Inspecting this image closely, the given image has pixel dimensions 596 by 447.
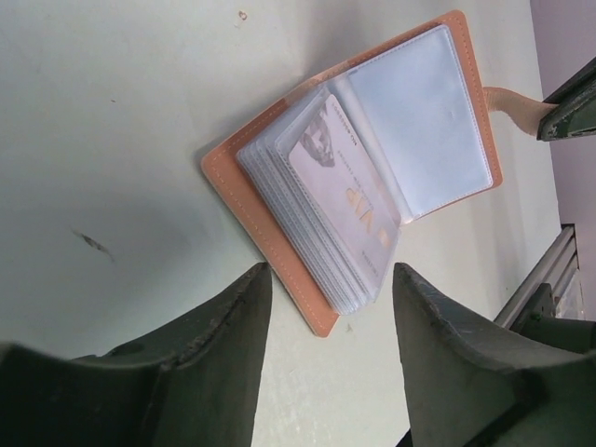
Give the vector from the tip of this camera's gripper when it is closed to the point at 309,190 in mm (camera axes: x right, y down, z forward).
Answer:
(-7, -32, 20)

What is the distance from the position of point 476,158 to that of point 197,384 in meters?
0.20

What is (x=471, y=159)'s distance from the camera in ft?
0.70

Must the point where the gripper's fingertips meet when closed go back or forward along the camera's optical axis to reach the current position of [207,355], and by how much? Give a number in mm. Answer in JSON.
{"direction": "back", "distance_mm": 74}

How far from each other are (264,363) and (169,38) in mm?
136

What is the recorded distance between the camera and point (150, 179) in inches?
5.78

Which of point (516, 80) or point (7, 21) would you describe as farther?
point (516, 80)

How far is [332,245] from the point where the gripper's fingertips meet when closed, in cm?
3.0

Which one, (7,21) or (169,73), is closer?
(7,21)

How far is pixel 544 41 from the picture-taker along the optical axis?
0.57m

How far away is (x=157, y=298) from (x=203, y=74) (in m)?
0.09

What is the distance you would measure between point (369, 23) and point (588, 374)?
0.25m

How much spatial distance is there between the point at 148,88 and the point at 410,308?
4.65 inches

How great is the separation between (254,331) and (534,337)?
371 mm

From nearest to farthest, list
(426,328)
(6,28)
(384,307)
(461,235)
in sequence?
1. (426,328)
2. (6,28)
3. (384,307)
4. (461,235)

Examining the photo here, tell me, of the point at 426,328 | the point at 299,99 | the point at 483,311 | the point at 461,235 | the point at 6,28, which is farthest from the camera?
the point at 483,311

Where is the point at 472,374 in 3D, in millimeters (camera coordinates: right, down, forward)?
(27, 23, 59)

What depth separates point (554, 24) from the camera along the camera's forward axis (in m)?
0.56

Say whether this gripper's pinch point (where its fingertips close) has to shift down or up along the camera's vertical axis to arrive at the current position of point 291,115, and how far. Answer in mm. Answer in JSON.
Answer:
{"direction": "up", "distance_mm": 65}

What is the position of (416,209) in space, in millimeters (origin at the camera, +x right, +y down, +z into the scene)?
(72, -9, 237)

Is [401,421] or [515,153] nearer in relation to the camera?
[401,421]

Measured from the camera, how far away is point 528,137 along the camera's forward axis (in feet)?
1.55

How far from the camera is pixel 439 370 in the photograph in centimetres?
7.9

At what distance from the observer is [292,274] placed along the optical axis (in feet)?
0.60

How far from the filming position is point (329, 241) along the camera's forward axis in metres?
0.18

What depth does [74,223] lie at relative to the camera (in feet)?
0.42

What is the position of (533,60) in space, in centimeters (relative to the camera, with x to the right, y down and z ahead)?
(31.9, -22.1, 51.3)
